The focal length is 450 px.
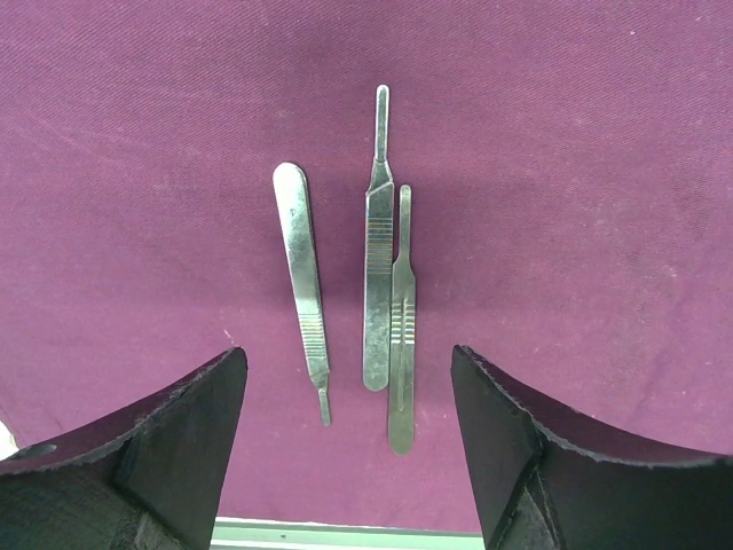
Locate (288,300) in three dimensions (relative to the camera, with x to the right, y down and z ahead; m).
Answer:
(-0.034, 0.009, 0.177)

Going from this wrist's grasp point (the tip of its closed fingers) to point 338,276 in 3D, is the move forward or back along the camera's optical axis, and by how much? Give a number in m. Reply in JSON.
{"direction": "forward", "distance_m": 0.021}

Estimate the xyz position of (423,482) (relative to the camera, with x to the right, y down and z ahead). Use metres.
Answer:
(0.025, 0.105, 0.229)

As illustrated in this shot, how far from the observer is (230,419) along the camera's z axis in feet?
0.430

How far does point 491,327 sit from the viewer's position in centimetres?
17.5

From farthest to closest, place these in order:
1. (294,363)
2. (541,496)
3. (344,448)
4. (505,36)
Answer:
(344,448), (294,363), (505,36), (541,496)

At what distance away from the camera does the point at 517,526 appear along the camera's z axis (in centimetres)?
8.8

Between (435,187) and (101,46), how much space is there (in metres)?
0.111

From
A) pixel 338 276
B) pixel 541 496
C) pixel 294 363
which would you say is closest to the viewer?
pixel 541 496

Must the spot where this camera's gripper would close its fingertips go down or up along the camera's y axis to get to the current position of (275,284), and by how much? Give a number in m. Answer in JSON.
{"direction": "up", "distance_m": 0.022}

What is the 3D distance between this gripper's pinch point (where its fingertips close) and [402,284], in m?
0.035

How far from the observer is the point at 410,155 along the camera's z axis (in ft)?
0.470

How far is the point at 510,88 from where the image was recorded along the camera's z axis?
131 mm

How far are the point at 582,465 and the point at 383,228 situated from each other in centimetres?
10.8

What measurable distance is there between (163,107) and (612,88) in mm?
137

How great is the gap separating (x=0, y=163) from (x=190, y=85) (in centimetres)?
7.9

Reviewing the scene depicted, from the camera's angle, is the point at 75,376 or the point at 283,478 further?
the point at 283,478

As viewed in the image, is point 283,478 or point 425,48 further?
point 283,478

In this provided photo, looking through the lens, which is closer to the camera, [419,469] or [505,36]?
[505,36]

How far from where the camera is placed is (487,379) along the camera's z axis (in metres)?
0.110

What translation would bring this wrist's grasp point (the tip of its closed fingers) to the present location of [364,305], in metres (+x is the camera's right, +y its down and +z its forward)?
(0.005, -0.014, 0.027)

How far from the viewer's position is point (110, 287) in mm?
180

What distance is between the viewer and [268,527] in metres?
0.265

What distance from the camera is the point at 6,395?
0.720 ft

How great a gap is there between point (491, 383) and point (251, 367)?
123 mm

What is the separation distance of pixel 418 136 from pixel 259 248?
0.230 ft

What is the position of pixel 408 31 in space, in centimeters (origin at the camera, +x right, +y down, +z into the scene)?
(1.0, -7.0, 12.5)
